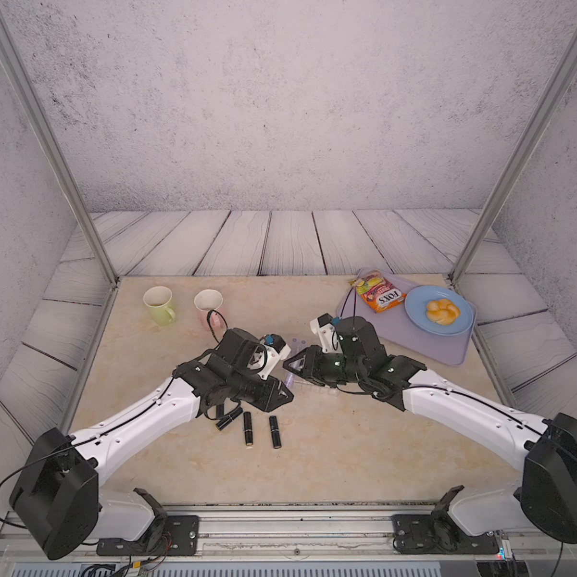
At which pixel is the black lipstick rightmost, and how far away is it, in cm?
(275, 430), 88.1 cm
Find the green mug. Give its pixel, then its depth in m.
(156, 298), 1.069 m
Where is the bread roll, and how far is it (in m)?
(442, 311), 1.089 m
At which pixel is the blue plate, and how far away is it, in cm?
(440, 311), 108.8 cm
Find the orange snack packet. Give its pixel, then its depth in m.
(376, 290), 1.143 m
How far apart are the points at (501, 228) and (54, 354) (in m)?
1.271
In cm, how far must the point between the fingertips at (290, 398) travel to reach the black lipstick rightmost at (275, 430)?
14.7
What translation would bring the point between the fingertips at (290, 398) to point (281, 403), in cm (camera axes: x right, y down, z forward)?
-2.1, -0.1, -3.8
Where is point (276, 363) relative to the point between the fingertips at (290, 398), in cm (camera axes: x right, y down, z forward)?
-3.1, -8.5, -5.4
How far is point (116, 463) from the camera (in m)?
0.461
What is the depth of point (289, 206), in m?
1.071
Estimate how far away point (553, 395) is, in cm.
86.5
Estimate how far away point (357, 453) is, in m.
0.859
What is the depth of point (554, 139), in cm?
84.8
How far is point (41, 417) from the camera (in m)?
0.881
